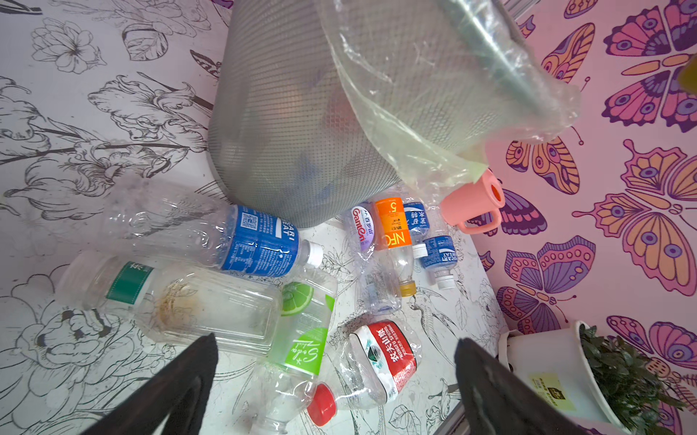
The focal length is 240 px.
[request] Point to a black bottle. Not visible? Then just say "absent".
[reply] absent
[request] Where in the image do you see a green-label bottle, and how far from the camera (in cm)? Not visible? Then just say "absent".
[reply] 305,338, 24.2cm
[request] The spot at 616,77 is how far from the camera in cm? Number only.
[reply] 49.1
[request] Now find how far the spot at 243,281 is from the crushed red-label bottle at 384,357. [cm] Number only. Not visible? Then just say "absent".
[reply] 20.1
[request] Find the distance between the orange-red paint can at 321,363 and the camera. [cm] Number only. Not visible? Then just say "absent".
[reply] absent
